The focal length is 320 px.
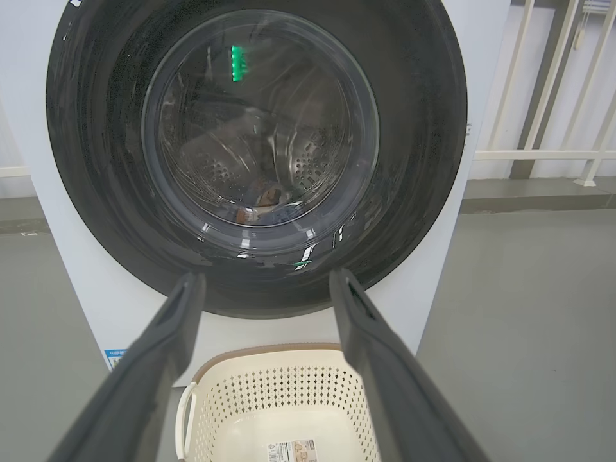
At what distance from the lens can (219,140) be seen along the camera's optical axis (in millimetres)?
423

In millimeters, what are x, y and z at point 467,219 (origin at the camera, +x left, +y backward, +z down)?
(-634, -1322, -48)

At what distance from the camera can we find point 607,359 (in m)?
0.721

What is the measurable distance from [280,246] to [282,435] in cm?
33.2

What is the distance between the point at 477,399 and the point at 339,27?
0.676 meters

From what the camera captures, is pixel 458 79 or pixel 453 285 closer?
pixel 458 79

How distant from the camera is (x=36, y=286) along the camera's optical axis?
79.8cm

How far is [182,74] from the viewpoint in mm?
358

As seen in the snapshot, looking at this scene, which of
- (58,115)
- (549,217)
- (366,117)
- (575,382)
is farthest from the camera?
(549,217)

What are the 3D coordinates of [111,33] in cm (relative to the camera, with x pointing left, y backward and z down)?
(20.3, -29.5, -20.5)

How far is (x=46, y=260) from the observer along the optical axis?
0.909 m

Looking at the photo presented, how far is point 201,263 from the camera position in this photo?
43.8cm

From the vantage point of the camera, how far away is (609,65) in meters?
1.313

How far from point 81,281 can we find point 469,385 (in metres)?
0.726

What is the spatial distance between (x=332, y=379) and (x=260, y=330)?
15.6 cm

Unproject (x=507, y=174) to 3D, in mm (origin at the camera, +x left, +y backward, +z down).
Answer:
(-941, -1566, -267)

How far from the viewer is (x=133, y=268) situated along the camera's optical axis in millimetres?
413

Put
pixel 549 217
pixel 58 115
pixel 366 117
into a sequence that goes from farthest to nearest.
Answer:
pixel 549 217, pixel 366 117, pixel 58 115

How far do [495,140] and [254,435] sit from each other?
4.731 feet

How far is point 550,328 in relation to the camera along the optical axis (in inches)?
31.44

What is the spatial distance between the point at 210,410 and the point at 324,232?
34.1 cm

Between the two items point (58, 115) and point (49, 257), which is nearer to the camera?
point (58, 115)
